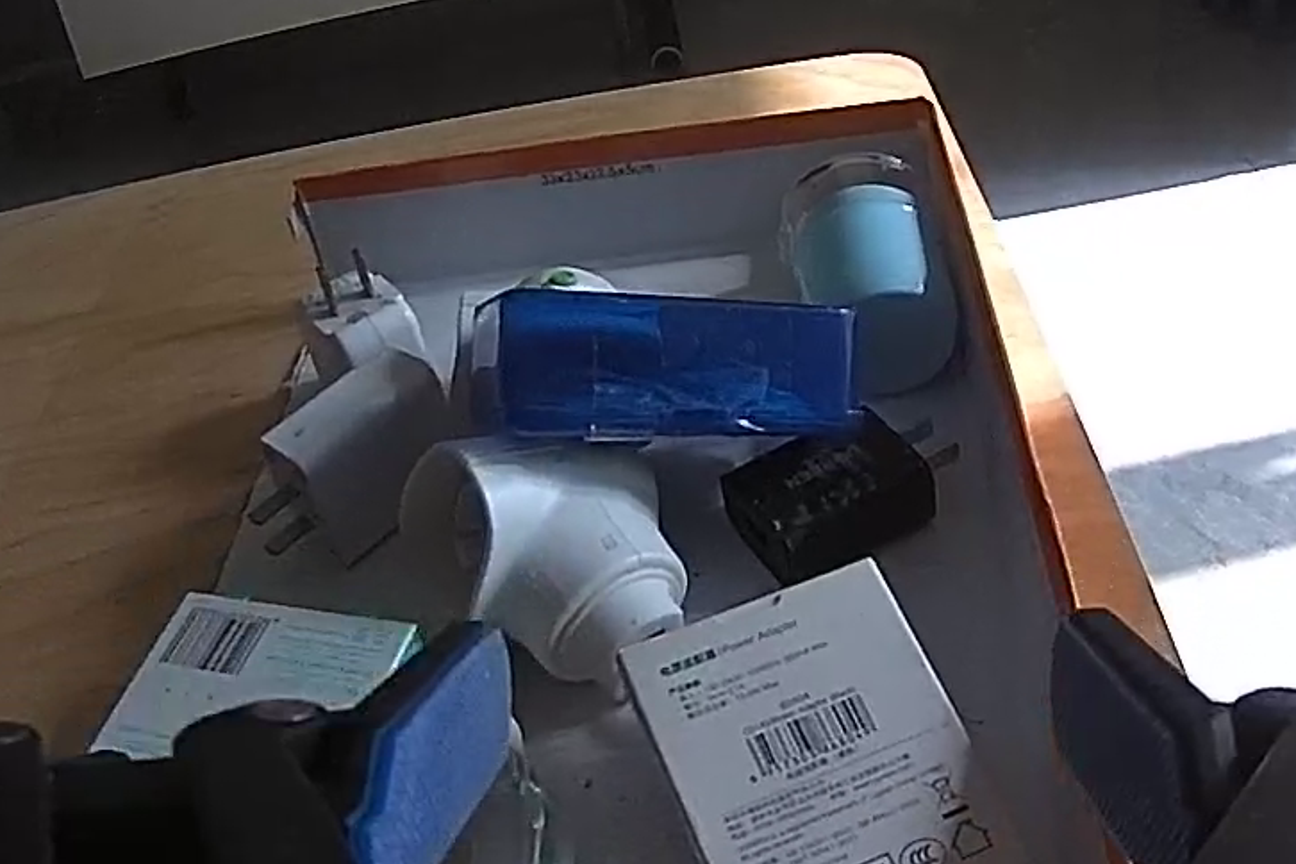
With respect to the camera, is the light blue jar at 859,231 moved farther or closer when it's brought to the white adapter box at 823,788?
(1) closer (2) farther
(1) closer
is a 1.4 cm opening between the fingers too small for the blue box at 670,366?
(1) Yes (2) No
(1) Yes
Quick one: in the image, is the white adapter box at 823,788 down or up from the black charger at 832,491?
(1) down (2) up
(1) down
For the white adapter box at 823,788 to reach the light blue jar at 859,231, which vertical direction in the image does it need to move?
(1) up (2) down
(1) up
